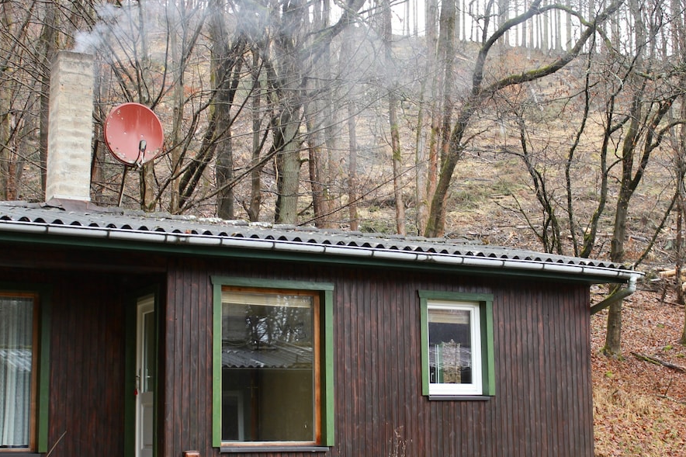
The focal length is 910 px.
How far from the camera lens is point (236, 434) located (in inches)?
333

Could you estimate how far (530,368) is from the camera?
403 inches

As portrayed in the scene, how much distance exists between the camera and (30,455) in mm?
8292

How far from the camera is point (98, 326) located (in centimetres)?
892

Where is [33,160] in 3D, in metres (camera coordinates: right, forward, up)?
(-5.38, 16.07, 1.19)

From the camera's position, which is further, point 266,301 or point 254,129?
point 254,129

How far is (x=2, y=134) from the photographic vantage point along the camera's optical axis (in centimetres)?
1724

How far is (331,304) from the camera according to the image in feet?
29.8

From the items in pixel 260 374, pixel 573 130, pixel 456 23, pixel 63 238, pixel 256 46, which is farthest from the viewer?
pixel 573 130

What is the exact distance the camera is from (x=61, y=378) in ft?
28.3

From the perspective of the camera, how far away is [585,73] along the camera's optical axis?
54.0ft

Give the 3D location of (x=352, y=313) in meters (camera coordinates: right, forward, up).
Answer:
(0.10, 9.23, -0.86)

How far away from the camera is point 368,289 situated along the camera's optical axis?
9361mm

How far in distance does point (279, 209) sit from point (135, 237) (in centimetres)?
917

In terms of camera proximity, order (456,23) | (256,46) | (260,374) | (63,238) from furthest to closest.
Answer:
(456,23) → (256,46) → (260,374) → (63,238)

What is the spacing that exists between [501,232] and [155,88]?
549 inches

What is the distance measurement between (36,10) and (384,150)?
35.3 feet

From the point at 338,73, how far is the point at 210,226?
22.6 feet

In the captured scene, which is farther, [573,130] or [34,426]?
[573,130]

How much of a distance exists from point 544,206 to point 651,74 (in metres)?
3.07

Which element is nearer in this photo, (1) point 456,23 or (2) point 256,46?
(2) point 256,46

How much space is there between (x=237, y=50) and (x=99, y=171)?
4.38 m

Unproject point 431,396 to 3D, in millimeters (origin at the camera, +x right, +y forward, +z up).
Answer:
(921, 9512, -1760)
